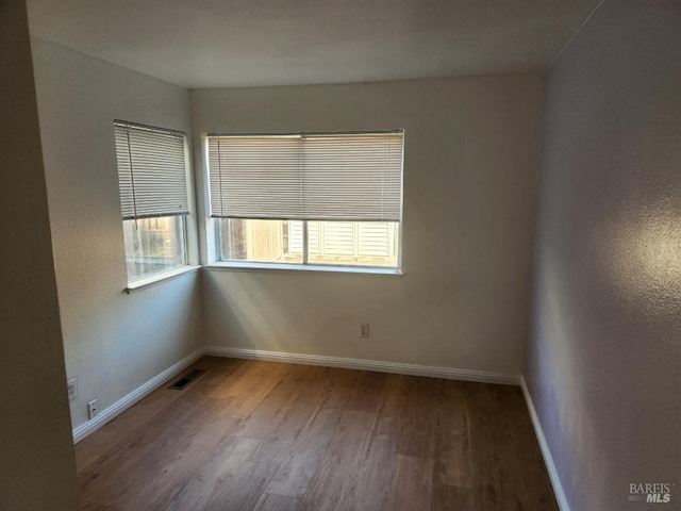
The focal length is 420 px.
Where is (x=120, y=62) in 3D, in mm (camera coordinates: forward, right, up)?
(2730, -1417, 1245)

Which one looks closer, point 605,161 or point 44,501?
point 44,501

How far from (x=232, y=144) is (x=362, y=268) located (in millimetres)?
1542

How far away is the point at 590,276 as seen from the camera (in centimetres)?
179

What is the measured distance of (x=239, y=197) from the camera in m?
3.68

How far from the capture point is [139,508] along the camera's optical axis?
2082mm

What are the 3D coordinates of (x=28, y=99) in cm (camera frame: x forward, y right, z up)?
(113, -83, 41)

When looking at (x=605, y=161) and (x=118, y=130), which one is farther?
(x=118, y=130)

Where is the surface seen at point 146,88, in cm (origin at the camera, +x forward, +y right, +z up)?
(307, -141, 121)

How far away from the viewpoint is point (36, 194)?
1.16 meters

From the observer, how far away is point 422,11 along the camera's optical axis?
1.89 m

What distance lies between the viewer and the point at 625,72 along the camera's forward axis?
151cm

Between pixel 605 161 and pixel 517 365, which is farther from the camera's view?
pixel 517 365

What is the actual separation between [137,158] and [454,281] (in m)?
2.54

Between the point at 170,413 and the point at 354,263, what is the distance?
1808 millimetres

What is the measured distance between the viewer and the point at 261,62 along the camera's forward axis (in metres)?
2.72

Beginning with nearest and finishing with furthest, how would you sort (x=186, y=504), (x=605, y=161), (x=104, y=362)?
(x=605, y=161) → (x=186, y=504) → (x=104, y=362)

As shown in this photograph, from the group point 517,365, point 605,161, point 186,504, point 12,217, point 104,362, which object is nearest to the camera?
point 12,217

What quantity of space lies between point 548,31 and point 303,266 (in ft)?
7.91

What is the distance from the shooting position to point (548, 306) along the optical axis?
2.53 meters

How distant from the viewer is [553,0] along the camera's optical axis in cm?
178

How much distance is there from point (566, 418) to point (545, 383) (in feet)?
1.59

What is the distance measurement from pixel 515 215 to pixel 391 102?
1.26 metres
